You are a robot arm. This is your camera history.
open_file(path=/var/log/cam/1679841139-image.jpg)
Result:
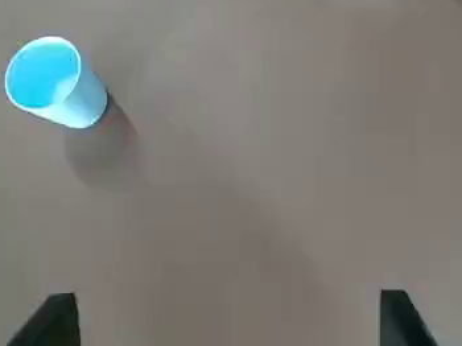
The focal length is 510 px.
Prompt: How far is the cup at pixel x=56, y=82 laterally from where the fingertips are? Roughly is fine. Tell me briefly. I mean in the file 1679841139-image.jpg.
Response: 21 centimetres left, approximately.

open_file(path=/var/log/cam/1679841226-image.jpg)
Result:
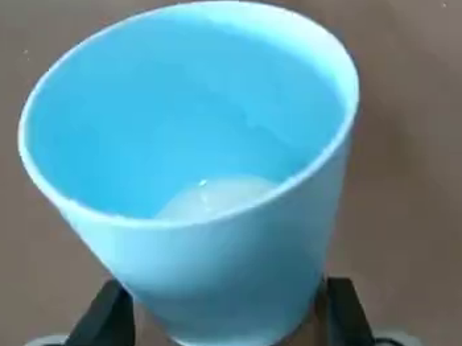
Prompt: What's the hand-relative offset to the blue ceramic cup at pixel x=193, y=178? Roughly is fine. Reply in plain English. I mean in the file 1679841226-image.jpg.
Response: 1 centimetre left, 3 centimetres up and 2 centimetres forward in the gripper frame.

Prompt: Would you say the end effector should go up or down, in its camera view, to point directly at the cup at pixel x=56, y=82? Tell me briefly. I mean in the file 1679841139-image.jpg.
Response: Up in the wrist-cam view.

